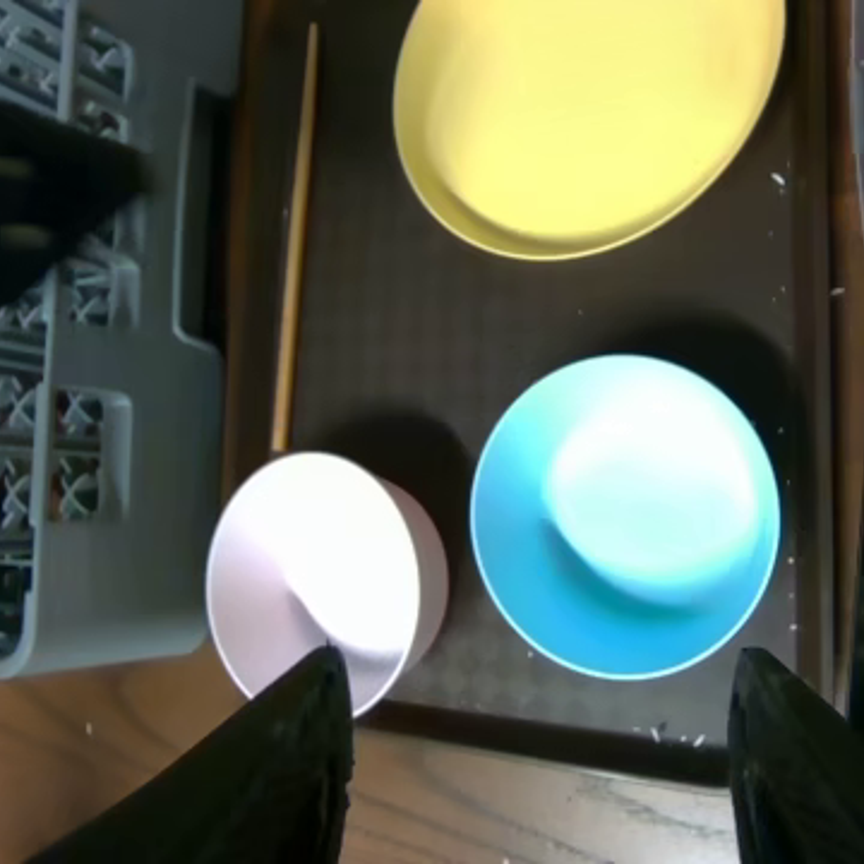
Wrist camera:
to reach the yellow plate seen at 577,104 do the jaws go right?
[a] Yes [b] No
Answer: a
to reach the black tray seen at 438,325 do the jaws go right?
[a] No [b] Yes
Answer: a
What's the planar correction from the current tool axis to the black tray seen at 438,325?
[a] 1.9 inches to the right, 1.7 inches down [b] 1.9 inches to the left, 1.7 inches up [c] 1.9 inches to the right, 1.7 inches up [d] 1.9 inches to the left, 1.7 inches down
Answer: d
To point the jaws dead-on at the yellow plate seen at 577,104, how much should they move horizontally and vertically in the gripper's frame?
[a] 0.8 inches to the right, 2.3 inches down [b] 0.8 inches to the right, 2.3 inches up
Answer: b
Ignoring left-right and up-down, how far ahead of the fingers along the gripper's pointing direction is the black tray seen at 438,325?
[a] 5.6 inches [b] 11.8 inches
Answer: b
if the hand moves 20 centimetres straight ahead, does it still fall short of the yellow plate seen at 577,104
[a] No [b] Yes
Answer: b
